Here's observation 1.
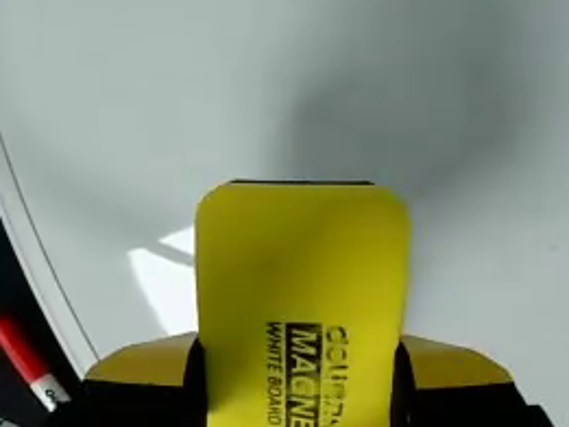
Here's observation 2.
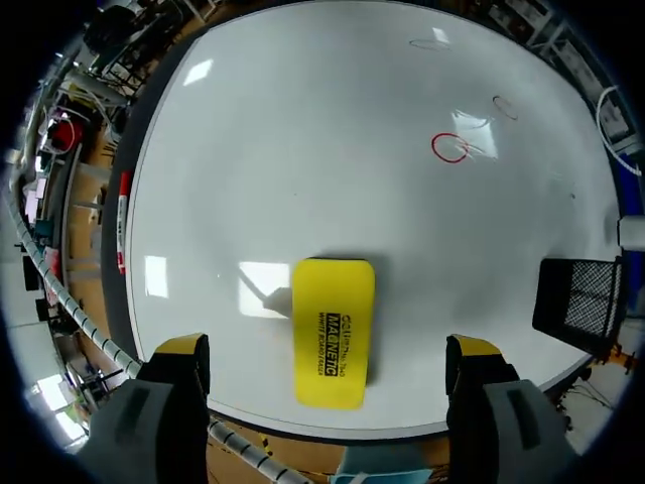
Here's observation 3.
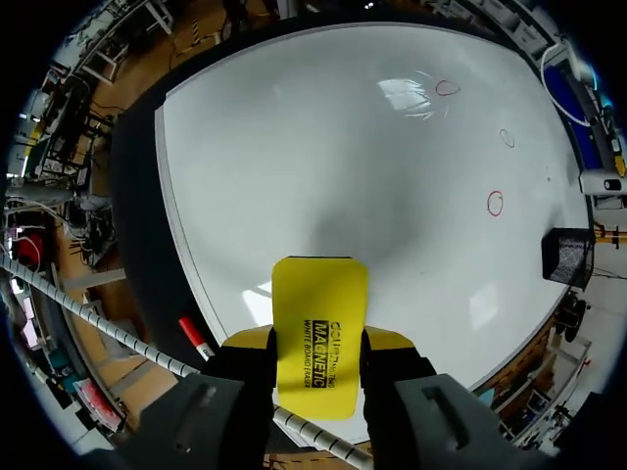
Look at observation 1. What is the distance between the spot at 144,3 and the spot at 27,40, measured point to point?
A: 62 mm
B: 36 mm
A
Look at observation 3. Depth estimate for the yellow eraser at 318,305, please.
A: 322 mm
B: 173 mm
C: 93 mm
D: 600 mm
C
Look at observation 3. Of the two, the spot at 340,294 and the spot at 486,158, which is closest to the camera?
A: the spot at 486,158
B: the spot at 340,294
B
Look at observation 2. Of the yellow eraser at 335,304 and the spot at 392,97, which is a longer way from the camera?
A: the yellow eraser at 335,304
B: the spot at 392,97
B
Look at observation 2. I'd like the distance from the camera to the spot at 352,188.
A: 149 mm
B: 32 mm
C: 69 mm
A
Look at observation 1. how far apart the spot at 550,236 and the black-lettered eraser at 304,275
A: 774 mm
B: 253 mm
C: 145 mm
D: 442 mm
C
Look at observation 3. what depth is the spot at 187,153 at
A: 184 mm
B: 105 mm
A
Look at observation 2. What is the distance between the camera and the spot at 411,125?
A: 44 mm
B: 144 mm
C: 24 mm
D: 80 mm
B
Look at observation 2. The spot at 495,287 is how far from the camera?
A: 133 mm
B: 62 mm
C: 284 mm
A
